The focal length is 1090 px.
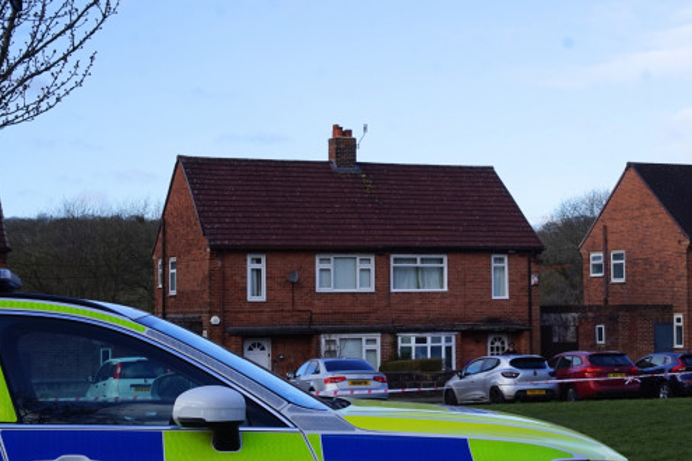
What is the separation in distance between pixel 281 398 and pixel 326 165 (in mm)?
37387

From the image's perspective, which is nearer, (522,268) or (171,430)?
(171,430)

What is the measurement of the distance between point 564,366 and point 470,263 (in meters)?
10.9

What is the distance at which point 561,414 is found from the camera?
68.0 ft

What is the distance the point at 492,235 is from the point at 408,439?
36.2 metres

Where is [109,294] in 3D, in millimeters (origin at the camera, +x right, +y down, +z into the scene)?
(-11631, 3148, 53987)

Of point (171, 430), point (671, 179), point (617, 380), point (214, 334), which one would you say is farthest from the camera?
point (671, 179)

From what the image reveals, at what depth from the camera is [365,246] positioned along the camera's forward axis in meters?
38.7

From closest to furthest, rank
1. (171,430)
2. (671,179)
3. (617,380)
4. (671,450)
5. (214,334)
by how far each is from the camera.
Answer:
(171,430) < (671,450) < (617,380) < (214,334) < (671,179)

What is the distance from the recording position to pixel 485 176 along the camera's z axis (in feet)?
142

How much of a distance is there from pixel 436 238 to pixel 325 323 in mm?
5344

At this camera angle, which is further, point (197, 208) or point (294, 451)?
point (197, 208)

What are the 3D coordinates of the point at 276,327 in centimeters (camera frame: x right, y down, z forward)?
(-239, 333, 3726)

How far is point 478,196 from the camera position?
138 ft

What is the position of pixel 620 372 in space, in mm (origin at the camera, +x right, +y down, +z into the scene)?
(7310, 3782, 28556)

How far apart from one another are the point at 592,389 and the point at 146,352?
2493cm

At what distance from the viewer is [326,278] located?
3850 centimetres

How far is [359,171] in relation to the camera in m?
42.0

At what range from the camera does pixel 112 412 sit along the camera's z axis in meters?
4.52

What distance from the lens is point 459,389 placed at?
30184mm

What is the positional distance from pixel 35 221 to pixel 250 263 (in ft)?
99.1

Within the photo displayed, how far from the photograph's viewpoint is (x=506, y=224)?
135 ft

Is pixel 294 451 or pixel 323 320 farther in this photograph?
pixel 323 320
